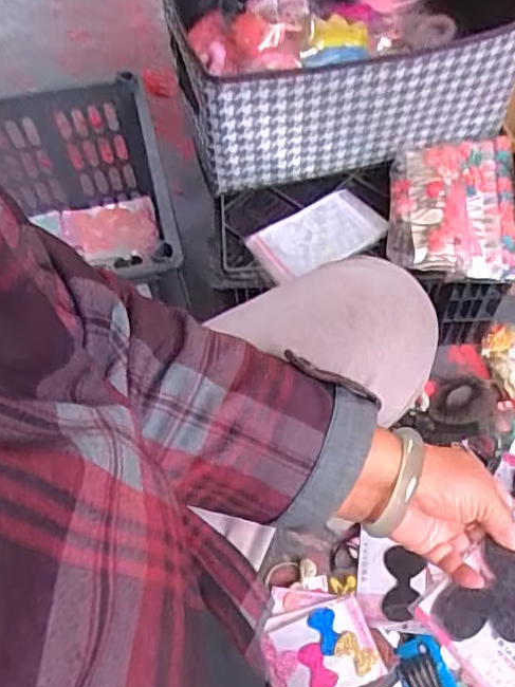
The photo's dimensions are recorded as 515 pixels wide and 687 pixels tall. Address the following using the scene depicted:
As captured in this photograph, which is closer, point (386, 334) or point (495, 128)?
point (386, 334)

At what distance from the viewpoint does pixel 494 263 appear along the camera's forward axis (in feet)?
2.656

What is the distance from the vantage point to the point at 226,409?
1.256 feet

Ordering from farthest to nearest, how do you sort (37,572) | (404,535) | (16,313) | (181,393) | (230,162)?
1. (230,162)
2. (404,535)
3. (181,393)
4. (16,313)
5. (37,572)

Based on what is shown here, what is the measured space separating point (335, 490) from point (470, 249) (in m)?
0.503

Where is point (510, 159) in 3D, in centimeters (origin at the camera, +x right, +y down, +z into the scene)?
(34.2, -24.7, 88.3)

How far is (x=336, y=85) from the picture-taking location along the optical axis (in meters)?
0.775

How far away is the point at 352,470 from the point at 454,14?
0.803 m

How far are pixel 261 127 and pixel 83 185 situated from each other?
380 millimetres

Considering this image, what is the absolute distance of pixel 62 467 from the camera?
8.80 inches

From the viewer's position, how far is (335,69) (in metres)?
0.760

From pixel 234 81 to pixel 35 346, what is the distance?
58.6cm

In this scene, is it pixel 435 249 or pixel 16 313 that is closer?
pixel 16 313

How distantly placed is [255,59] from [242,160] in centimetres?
18.7

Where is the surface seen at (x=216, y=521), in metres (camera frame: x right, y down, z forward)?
(-0.029, 0.129, 0.461)

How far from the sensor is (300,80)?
0.766 m

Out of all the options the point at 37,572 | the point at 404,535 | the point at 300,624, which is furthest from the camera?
the point at 300,624

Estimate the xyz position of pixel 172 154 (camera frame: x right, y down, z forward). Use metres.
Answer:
(-0.166, -0.373, 1.365)

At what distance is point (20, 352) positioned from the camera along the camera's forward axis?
249mm

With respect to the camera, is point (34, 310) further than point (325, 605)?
No

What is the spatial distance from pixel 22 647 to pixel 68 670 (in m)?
0.021

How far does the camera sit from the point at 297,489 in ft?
1.280

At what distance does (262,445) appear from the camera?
383mm
